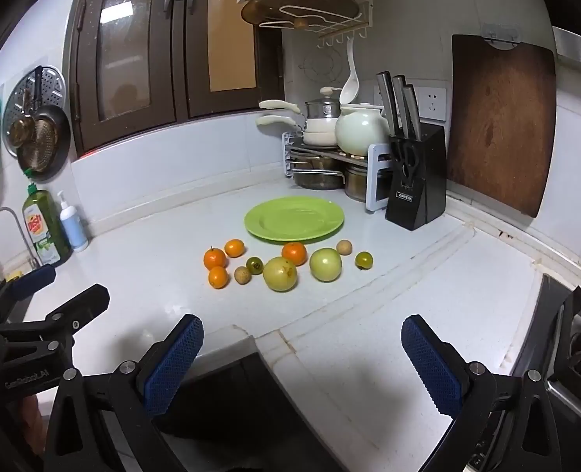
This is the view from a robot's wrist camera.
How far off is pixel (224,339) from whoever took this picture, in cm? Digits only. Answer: 27.7
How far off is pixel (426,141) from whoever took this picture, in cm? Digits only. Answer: 38.4
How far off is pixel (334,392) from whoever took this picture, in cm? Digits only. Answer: 20.8
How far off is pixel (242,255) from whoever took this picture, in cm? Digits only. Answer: 44.1
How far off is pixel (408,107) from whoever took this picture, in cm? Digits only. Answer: 34.6
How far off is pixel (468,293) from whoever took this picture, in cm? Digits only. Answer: 29.9
